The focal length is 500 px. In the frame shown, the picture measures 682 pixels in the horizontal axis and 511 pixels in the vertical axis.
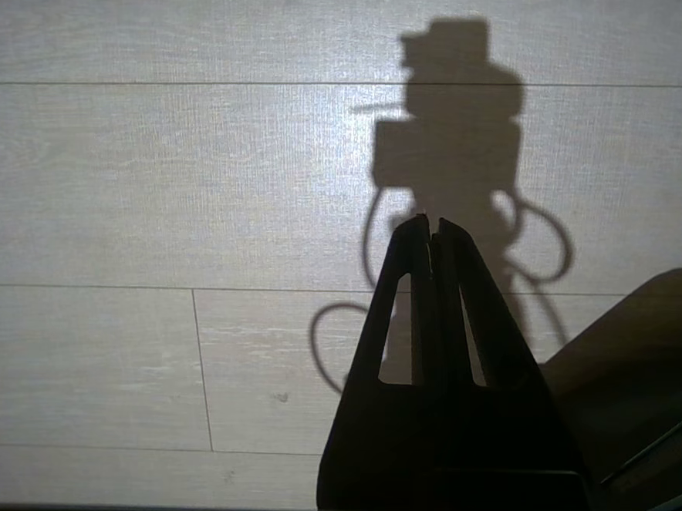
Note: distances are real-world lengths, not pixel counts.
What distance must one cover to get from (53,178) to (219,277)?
0.591 ft

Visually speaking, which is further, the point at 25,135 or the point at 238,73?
the point at 25,135

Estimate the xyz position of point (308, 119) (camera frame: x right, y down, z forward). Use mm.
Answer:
(-27, -123, 458)

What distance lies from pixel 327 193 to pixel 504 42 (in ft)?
0.672

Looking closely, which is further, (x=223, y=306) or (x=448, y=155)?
(x=223, y=306)

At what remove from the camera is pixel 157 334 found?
540 mm

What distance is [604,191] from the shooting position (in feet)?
1.460

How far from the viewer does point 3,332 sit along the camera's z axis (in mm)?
563

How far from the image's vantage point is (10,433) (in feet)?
1.978

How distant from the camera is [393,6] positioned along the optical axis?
0.422m

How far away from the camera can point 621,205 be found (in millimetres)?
447

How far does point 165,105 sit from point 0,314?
11.50 inches

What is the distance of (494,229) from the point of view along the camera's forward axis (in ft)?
1.534

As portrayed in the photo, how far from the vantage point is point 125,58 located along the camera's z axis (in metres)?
0.461

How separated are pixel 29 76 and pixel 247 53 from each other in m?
0.200

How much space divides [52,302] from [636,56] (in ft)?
1.989

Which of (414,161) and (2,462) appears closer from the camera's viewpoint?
(414,161)

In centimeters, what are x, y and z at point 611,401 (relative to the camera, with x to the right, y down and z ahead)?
(25.4, 13.8, 44.9)

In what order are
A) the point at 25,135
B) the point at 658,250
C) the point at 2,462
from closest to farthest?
1. the point at 658,250
2. the point at 25,135
3. the point at 2,462

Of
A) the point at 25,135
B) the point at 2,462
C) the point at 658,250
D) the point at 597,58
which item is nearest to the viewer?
the point at 597,58

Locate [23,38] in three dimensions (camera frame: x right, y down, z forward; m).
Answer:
(-0.277, -0.191, 0.467)

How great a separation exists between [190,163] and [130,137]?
5.8 cm

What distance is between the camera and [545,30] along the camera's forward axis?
1.353ft
